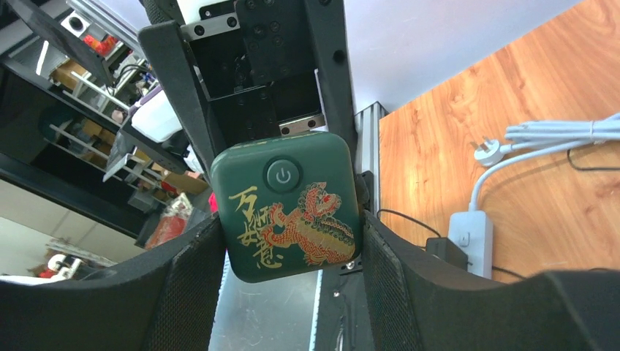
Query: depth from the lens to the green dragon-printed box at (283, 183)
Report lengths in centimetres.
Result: Maybe 12.4 centimetres.
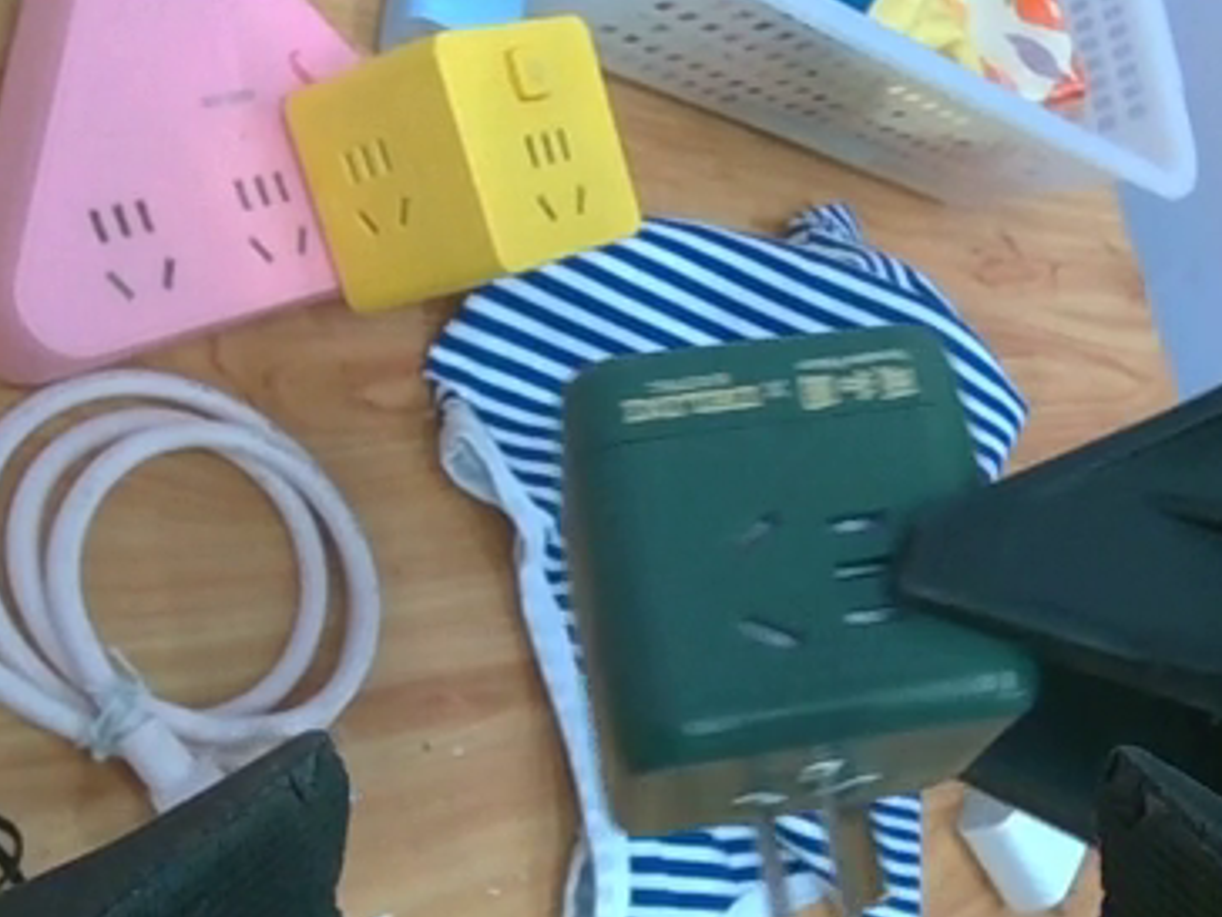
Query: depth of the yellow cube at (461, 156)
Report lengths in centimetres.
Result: Maybe 34.7 centimetres.
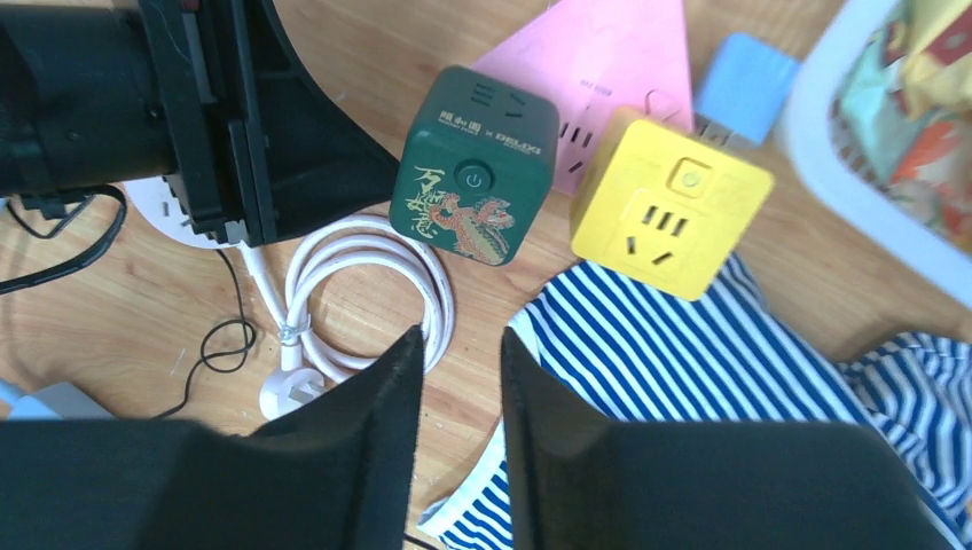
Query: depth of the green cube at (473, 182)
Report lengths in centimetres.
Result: Maybe 18.5 centimetres.
